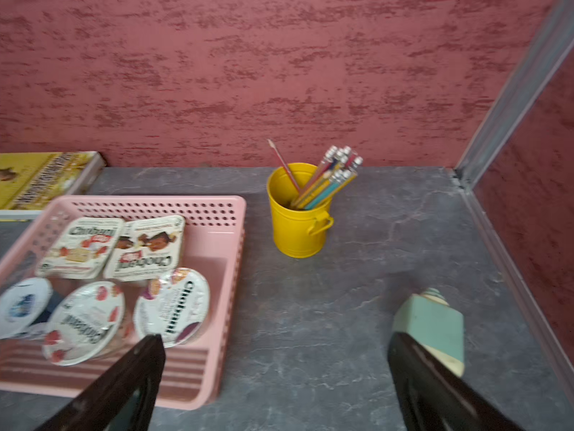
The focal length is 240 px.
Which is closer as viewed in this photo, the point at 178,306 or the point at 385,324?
the point at 178,306

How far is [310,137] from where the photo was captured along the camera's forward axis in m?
0.511

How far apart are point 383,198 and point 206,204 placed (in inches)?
13.08

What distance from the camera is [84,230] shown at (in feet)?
1.290

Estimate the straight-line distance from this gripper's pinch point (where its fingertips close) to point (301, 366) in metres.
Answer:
0.254

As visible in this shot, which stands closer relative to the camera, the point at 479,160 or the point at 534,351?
the point at 534,351

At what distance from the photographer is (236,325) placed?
34.3 centimetres

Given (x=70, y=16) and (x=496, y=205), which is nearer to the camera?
(x=70, y=16)

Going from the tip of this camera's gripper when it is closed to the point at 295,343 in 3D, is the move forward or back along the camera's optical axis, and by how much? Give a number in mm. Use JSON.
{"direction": "forward", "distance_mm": 233}

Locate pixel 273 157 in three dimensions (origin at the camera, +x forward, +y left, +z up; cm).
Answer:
(55.4, 3.3, 12.6)

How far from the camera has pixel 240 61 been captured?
1.334 feet

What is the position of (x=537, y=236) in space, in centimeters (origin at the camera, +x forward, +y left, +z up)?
(40.7, -39.4, -3.1)

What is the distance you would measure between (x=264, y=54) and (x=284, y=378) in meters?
0.452

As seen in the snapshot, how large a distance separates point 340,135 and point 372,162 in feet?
0.341

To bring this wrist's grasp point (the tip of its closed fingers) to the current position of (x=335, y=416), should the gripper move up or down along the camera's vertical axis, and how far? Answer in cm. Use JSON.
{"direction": "down", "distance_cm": 16.6}

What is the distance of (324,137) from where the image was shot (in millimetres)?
513

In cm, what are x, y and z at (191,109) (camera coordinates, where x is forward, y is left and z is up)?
(47.2, 19.6, 20.1)

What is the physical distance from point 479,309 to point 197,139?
571mm

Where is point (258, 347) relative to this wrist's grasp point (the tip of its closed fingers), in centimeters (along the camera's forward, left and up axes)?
(22.9, 3.4, -11.7)

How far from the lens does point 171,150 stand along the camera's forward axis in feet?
1.809

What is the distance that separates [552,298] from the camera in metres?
0.385

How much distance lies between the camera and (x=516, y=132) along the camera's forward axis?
44.3 centimetres

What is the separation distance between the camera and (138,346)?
8.0cm

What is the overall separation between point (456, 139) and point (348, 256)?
1.082 feet

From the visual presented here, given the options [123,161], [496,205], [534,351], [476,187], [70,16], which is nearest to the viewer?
[534,351]

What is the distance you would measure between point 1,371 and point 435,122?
782 mm

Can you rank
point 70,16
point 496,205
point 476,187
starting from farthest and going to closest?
point 476,187 > point 496,205 > point 70,16
